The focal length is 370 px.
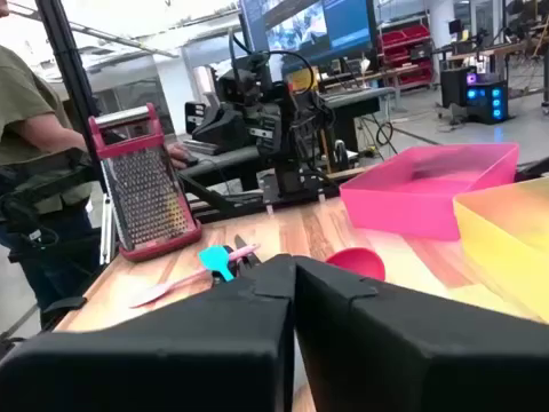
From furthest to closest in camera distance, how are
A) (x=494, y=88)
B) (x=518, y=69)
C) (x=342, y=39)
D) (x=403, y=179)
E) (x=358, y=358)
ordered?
(x=518, y=69) > (x=494, y=88) > (x=342, y=39) > (x=403, y=179) > (x=358, y=358)

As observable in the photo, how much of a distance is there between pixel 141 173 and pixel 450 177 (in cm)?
57.4

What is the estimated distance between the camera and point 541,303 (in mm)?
342

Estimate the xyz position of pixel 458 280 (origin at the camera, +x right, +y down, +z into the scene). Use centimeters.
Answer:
(20.2, 8.3, 41.8)

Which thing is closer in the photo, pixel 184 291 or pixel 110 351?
pixel 110 351

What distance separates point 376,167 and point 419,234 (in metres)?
0.175

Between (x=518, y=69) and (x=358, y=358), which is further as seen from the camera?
(x=518, y=69)

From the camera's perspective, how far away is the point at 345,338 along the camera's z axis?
0.212 ft

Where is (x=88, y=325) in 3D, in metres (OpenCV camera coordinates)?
(-0.251, 0.161, 0.483)

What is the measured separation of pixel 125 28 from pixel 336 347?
16.376ft

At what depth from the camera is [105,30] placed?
4.175 metres

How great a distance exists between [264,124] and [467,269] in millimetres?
342

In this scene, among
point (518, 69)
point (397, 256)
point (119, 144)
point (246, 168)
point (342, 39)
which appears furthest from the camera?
point (518, 69)

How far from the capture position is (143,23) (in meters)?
4.280

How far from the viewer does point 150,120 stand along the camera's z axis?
25.31 inches

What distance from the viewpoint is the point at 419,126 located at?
4.505 metres

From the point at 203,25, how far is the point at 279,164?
4.418 m

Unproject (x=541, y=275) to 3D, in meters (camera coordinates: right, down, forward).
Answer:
(0.226, 0.059, 0.323)

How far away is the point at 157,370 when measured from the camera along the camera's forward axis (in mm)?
37

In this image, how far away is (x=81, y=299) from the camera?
54.6 cm

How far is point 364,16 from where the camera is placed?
1.126 meters

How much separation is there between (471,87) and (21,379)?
5094 mm

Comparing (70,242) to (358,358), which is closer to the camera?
(358,358)
